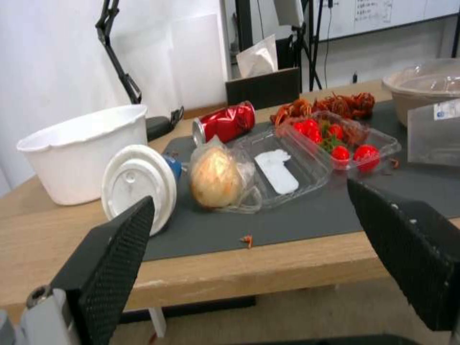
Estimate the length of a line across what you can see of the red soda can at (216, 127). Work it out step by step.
True size ≈ 14.7 cm
Opposite edges: (192, 135), (254, 115)
Apparent size = sqrt((254 - 192)^2 + (135 - 115)^2) = 65 px
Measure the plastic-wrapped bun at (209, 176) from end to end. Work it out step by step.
True size ≈ 6.9 cm
Opposite edges: (190, 178), (240, 175)
Apparent size = sqrt((240 - 190)^2 + (178 - 175)^2) = 50 px
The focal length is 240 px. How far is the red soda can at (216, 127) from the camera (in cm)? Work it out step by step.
Depth = focal length * true size / apparent size = 240 * 14.7 / 65 = 54.3 cm
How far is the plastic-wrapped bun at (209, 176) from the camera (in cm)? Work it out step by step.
Depth = focal length * true size / apparent size = 240 * 6.9 / 50 = 33.1 cm
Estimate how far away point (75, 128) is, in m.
0.53
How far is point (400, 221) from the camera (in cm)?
8.3
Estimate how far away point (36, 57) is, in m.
0.80
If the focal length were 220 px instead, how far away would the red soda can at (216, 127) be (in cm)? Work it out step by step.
Depth = focal length * true size / apparent size = 220 * 14.7 / 65 = 49.8 cm
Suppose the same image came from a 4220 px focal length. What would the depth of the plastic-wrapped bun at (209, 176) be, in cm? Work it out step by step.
Depth = focal length * true size / apparent size = 4220 * 6.9 / 50 = 582.4 cm
